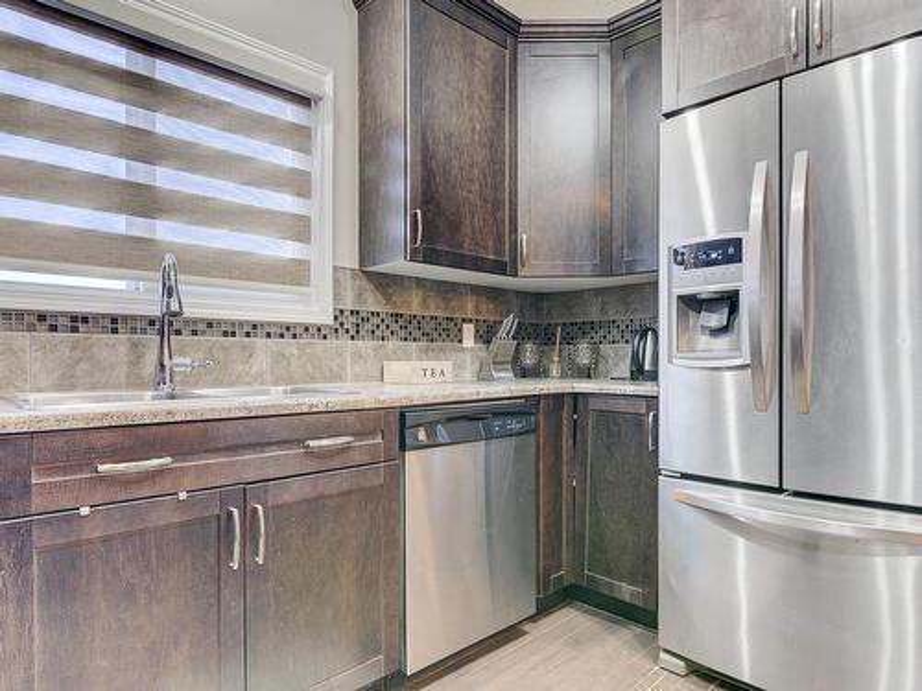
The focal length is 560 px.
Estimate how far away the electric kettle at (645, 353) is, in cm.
257.8
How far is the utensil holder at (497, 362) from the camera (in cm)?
278.7
